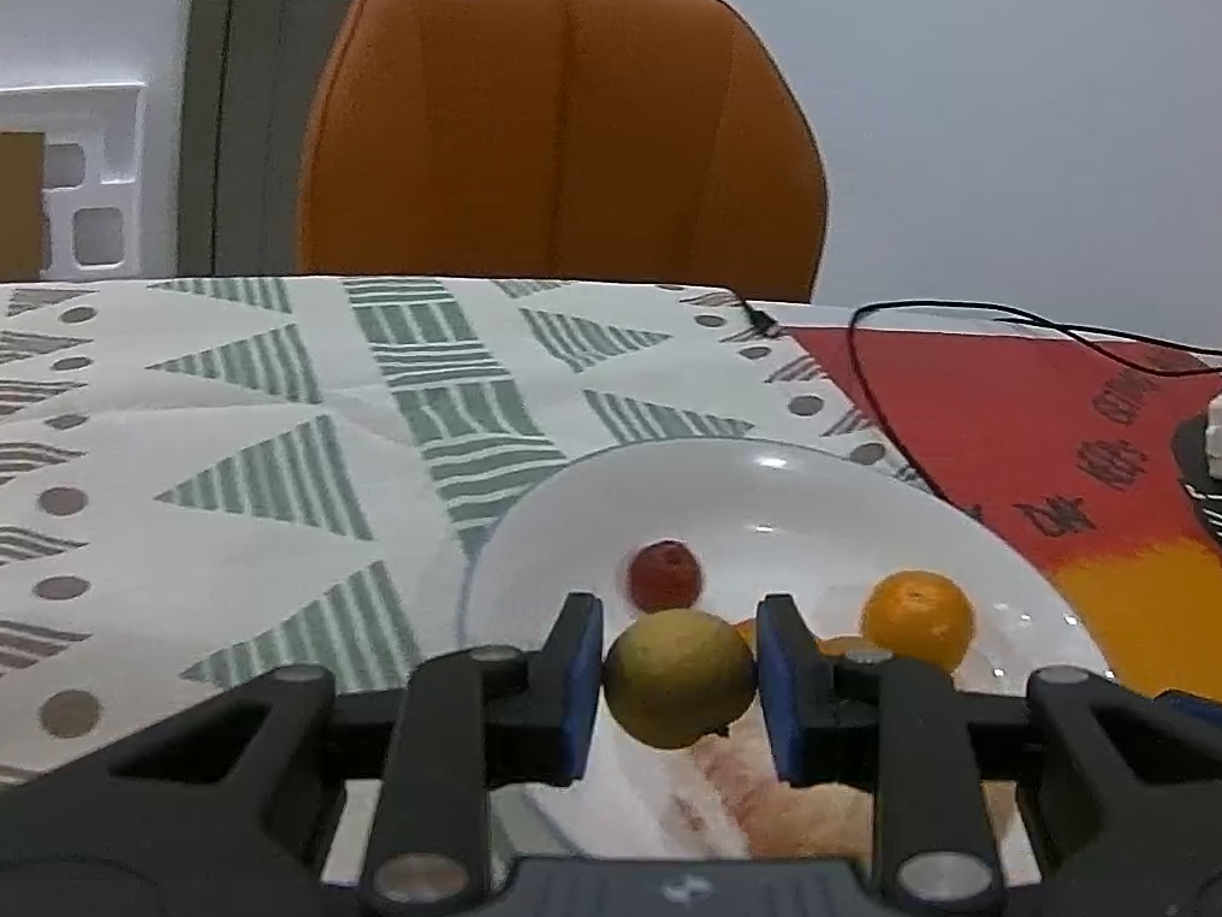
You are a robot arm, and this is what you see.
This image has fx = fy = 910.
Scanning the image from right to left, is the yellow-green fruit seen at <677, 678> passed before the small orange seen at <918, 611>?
No
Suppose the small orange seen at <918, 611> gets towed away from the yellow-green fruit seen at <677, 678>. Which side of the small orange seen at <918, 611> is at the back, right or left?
Left
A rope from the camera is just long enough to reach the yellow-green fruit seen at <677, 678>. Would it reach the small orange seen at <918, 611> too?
No
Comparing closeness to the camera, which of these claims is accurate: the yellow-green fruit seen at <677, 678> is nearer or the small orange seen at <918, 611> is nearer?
The yellow-green fruit is nearer
